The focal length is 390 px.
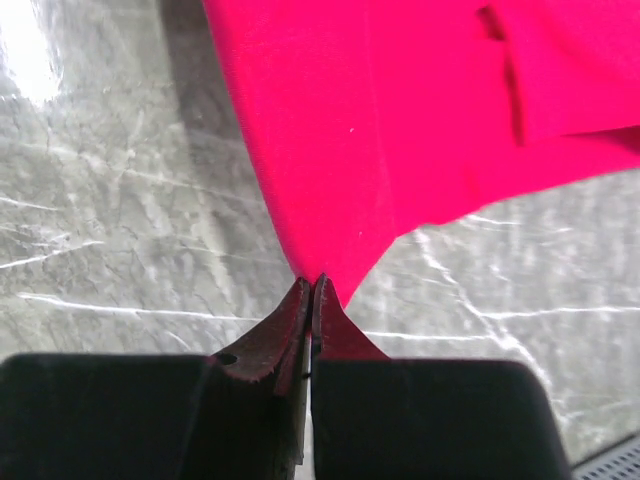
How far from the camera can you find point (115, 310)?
22.3 centimetres

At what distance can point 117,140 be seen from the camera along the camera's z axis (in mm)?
203

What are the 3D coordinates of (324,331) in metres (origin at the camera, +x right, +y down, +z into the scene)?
(-0.001, 0.022, 0.092)

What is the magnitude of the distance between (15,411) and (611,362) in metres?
0.50

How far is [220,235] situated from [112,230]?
57mm

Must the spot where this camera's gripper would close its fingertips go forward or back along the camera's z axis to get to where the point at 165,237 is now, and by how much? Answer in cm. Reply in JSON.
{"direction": "forward", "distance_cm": 7.3}

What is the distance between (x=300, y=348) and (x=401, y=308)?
0.22 metres

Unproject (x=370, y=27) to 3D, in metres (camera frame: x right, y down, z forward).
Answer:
(0.024, -0.119, 0.220)

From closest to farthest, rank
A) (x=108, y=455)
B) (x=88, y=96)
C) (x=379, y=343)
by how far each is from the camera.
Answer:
(x=108, y=455) → (x=88, y=96) → (x=379, y=343)

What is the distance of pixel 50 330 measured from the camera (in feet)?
0.70

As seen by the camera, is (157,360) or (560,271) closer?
(157,360)

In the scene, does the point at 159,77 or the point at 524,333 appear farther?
the point at 524,333

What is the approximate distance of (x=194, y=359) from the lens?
0.03 metres

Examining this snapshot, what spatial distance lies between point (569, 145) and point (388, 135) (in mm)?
157

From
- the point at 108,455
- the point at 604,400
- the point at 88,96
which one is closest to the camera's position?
the point at 108,455

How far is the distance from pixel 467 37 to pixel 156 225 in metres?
0.22

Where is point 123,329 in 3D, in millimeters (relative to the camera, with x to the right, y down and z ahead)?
(-119, 53, 227)

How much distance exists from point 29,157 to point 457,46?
24.8cm

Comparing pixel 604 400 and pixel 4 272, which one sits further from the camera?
pixel 604 400

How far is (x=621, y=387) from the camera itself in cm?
41.5

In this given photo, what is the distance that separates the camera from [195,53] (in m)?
0.20

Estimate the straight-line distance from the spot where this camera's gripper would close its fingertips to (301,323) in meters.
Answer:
0.05

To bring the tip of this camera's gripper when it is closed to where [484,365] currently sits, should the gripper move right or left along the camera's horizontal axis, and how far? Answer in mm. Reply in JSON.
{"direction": "right", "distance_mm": 19}

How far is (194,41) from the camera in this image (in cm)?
20.4

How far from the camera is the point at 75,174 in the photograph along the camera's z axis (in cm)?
20.0

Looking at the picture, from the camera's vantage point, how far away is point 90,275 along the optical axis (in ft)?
0.70

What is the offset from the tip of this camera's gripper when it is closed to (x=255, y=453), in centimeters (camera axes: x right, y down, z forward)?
(-0.5, 1.2, -9.5)
